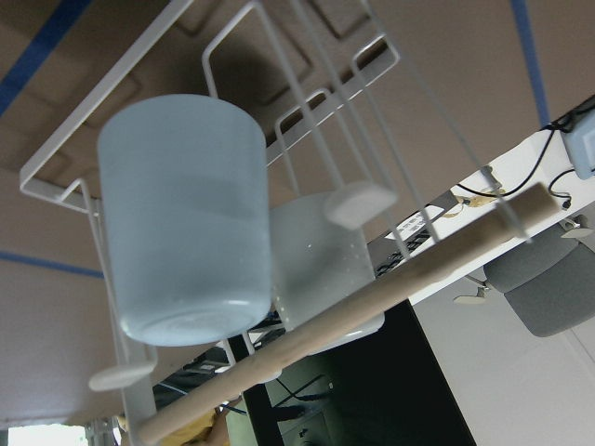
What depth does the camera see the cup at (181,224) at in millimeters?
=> 157 mm.
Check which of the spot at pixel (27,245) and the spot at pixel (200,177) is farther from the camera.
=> The spot at pixel (27,245).
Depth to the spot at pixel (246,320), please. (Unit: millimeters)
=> 181 mm.
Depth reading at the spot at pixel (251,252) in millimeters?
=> 168 mm.
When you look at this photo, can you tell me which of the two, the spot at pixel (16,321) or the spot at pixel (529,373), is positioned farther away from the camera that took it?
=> The spot at pixel (529,373).
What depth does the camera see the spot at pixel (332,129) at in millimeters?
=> 344 mm.
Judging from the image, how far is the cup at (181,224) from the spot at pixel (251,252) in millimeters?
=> 29 mm.
